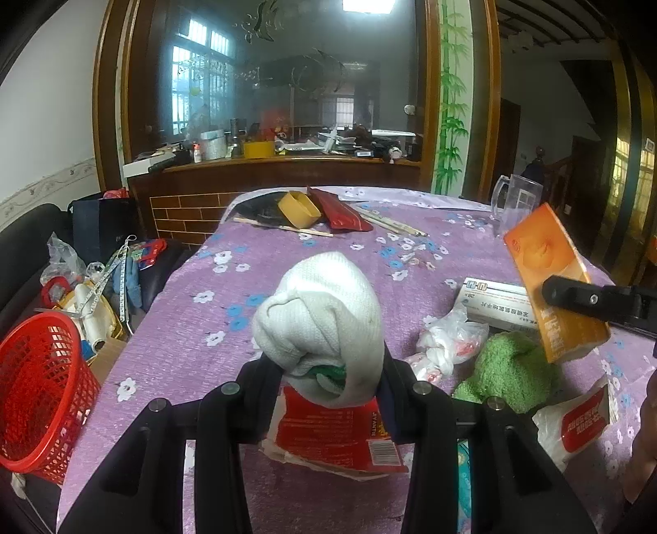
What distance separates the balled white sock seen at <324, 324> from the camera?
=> 82 mm
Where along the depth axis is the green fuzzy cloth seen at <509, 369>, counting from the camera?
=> 139 mm
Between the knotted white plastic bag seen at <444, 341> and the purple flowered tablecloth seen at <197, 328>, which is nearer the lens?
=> The knotted white plastic bag
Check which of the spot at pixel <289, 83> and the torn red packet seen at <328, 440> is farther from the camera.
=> The spot at pixel <289, 83>
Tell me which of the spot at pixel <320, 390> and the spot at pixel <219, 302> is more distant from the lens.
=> The spot at pixel <219, 302>
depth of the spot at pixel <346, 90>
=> 756 mm
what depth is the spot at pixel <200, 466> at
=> 42 mm
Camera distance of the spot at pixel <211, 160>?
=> 773 mm
